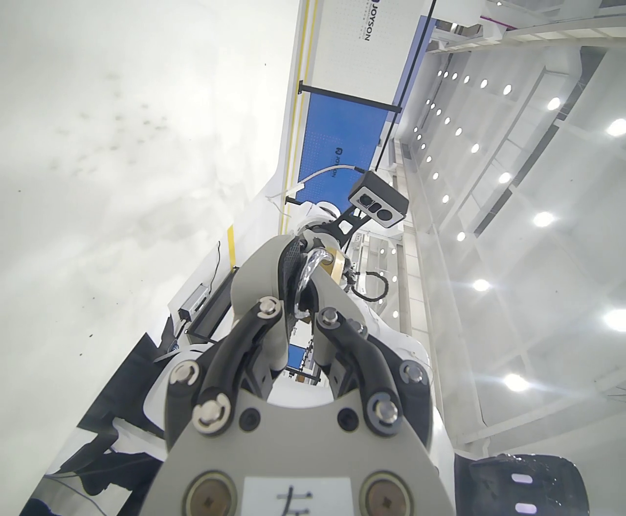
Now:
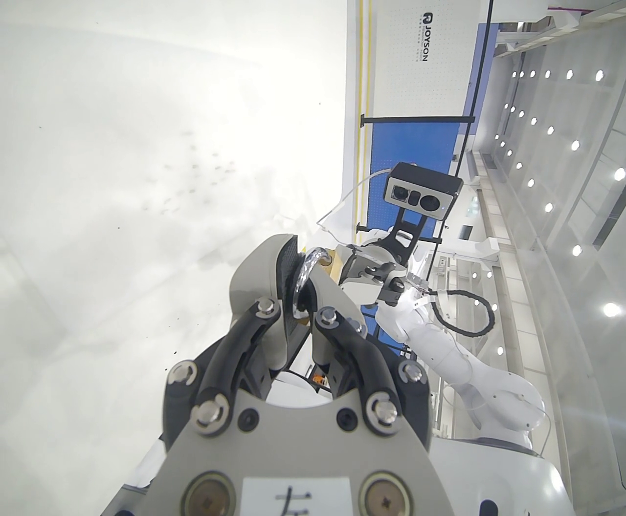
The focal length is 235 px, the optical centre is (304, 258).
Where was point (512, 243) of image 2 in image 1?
[414, 225]
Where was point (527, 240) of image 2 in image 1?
[425, 225]
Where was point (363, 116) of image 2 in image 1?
[301, 82]
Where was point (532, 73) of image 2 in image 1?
[454, 75]
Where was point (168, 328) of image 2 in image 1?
[83, 308]
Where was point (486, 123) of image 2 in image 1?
[409, 115]
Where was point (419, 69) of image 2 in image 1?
[360, 47]
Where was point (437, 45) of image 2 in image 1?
[381, 27]
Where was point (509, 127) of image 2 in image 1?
[426, 123]
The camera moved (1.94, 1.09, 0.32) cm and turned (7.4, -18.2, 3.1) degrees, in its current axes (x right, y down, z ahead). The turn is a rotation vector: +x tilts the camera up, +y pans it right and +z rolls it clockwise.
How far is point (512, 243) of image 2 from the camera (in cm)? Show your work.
Same point in image 1: (414, 225)
Lens distortion: too large to triangulate
Depth ~ 468.5 cm
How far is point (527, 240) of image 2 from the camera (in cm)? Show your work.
Same point in image 1: (425, 225)
Lens distortion: too large to triangulate
Depth ~ 438.5 cm
